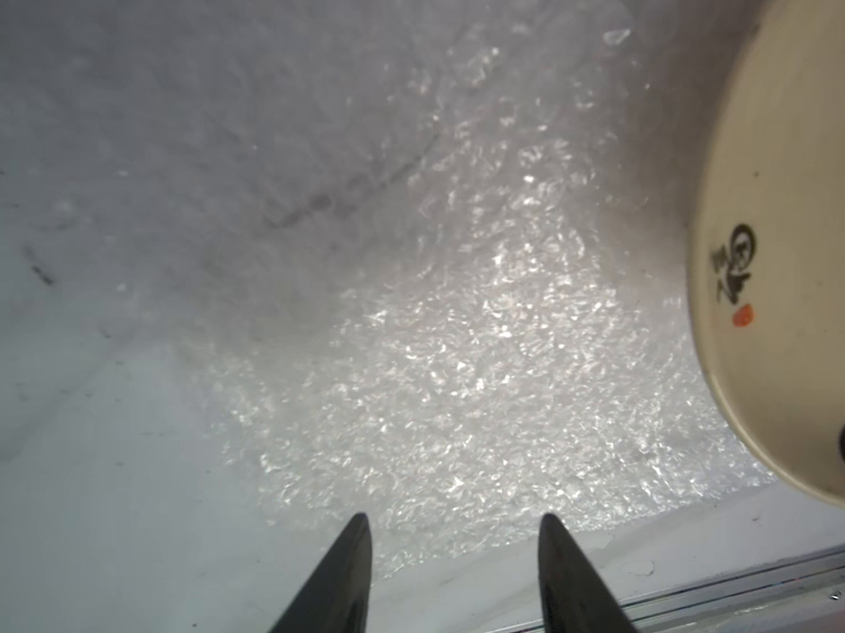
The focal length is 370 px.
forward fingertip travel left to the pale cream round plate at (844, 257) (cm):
3.9
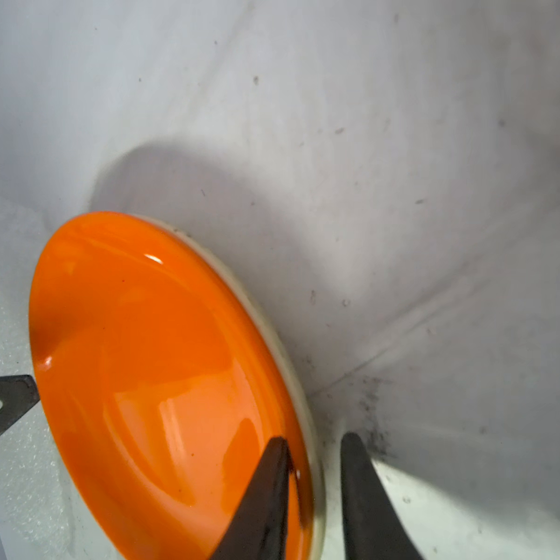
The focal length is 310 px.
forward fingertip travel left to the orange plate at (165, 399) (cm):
3.2
